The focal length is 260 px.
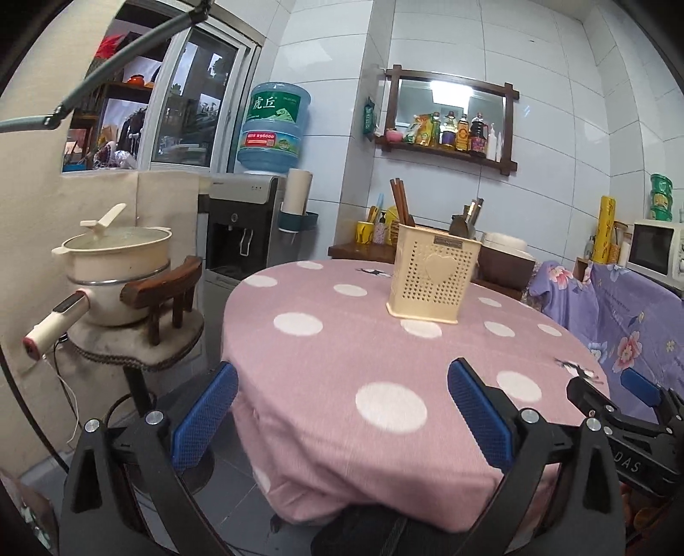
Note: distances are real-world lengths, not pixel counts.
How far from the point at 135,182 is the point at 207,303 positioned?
62.1 centimetres

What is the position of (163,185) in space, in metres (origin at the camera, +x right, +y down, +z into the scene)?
(-0.649, -0.368, 0.738)

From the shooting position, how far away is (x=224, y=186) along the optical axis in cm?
89.3

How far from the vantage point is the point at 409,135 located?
1156 millimetres

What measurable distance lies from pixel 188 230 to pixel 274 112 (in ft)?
1.89

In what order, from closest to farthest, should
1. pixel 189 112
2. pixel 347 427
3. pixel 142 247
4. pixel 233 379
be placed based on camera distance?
pixel 233 379 → pixel 347 427 → pixel 142 247 → pixel 189 112

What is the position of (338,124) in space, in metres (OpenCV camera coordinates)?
(-0.015, -0.699, 0.971)

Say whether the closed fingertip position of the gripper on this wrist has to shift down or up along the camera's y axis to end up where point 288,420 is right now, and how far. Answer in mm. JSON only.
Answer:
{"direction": "down", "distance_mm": 78}

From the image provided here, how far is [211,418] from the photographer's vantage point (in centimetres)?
7.9

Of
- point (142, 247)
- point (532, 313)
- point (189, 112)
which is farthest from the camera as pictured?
point (189, 112)

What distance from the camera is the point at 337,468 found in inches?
6.68

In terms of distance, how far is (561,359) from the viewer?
13.32 inches

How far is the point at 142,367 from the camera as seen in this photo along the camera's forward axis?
37.7 cm

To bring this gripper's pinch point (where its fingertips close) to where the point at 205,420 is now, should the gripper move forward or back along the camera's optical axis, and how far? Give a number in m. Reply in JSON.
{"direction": "back", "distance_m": 0.056}

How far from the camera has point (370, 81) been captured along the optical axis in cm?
100.2

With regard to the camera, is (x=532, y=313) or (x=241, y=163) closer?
(x=532, y=313)

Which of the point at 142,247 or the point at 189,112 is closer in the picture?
the point at 142,247

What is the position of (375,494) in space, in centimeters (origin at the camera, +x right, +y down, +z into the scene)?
(2.7, 16.5, 16.0)

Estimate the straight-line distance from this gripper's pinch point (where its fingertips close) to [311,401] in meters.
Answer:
0.12

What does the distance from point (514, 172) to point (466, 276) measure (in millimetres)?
1134

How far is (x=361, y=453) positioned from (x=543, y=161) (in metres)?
1.58

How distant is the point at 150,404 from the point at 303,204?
84.2 centimetres

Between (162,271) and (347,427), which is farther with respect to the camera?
(162,271)

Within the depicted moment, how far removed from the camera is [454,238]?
15.58 inches

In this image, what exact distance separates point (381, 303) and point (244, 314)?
0.26 meters

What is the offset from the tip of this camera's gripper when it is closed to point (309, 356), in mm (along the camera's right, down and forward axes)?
(-38, 44, 163)

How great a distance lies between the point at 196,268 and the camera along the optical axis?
0.49m
